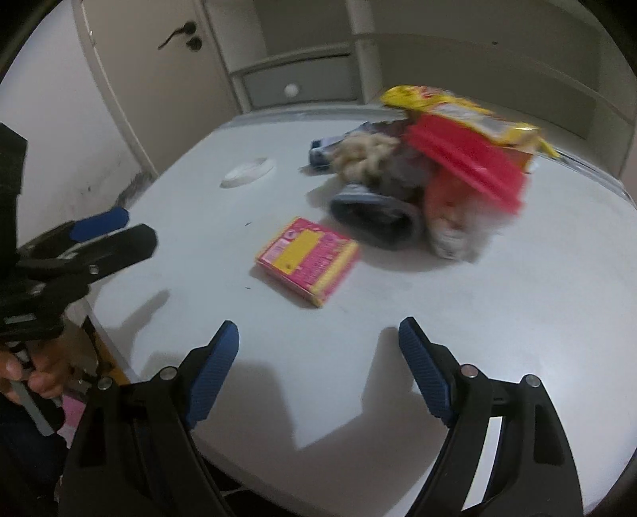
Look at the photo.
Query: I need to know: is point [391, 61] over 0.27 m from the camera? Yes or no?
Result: yes
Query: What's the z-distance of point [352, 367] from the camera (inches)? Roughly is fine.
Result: 5 in
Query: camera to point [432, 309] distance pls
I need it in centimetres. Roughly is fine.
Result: 13 cm
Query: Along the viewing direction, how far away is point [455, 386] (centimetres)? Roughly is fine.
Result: 7 cm
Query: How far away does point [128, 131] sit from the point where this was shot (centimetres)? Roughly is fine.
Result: 89 cm
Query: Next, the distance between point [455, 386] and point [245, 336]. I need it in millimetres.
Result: 119 mm
